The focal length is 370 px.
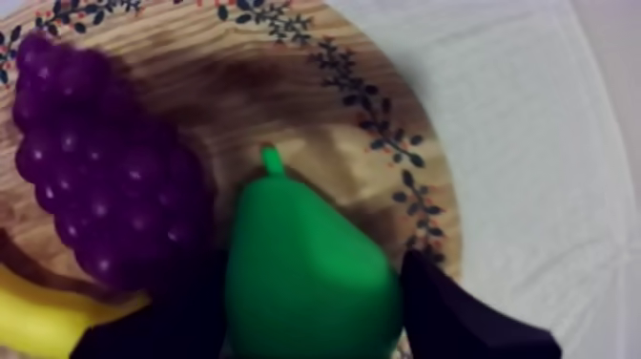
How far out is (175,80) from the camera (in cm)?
14.9

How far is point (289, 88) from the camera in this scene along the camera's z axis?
0.162 meters

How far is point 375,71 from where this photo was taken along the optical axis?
6.71 inches

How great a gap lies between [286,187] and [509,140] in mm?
146

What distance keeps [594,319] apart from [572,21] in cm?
24.6

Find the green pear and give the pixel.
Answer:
(305, 278)

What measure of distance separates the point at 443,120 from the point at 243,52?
10.8 centimetres

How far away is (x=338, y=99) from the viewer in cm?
16.7

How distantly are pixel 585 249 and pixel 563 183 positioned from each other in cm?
6.1

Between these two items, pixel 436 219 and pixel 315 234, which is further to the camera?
pixel 436 219

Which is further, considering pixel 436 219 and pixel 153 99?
pixel 436 219

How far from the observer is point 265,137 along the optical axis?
0.529 ft

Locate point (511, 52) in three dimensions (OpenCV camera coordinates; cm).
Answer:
(11.5, -8.2, 20.7)

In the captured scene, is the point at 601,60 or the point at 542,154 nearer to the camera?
the point at 542,154

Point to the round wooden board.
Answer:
(285,95)

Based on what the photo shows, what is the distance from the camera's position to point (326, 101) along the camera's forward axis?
16.6cm

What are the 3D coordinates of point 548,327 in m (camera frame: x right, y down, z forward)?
(0.159, 0.107, 0.222)

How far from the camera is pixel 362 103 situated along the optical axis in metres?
0.170

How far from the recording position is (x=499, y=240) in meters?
0.203

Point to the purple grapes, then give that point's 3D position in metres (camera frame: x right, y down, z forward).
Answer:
[105, 162], at (-0.074, -0.006, 0.105)
